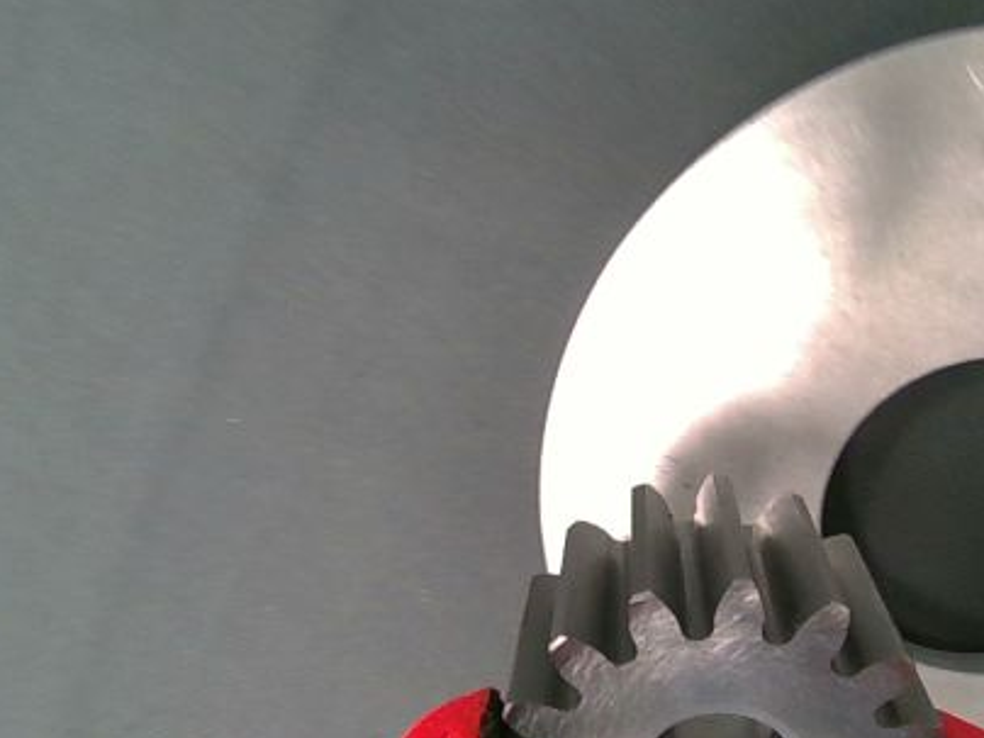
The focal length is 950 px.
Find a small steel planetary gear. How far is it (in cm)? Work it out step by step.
Pixel: (719, 695)
Edge pixels: (513, 696), (936, 722)
Size in pixels = sqrt((936 - 513)**2 + (722 - 696)**2) = 424 px
Physical size ~ 3.8 cm
Depth = focal length * physical size / size in pixels = 950 * 3.8 / 424 = 8.5 cm
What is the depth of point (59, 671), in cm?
17.6
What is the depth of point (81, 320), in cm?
15.5
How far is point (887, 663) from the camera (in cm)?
8.3
